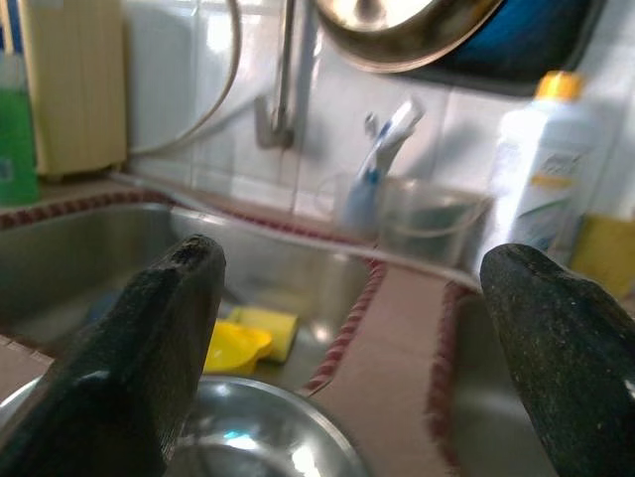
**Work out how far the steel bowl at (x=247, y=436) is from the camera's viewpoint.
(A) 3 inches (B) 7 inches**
B

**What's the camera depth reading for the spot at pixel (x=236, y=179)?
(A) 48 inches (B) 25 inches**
B

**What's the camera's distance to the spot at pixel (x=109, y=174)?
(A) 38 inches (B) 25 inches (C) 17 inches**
B

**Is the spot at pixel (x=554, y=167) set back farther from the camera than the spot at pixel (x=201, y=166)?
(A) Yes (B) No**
B

